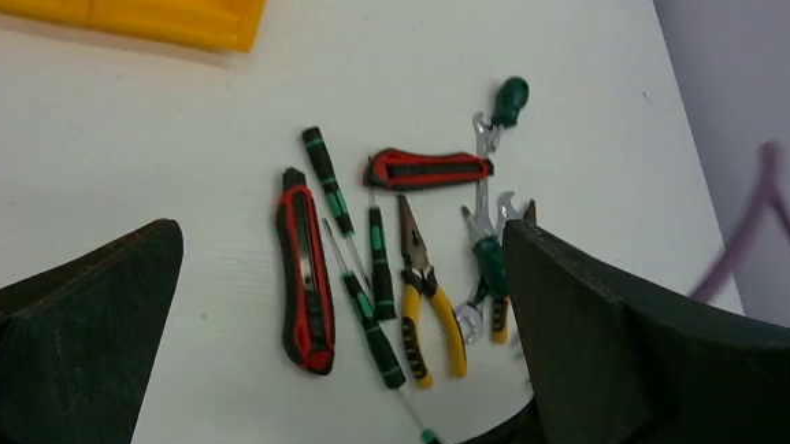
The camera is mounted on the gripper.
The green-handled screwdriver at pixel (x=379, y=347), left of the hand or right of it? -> right
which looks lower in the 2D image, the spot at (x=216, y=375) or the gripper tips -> the spot at (x=216, y=375)
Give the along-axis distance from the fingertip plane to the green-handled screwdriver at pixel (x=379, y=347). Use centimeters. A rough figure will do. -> 8 centimeters
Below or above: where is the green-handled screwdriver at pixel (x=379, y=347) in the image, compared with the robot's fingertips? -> below
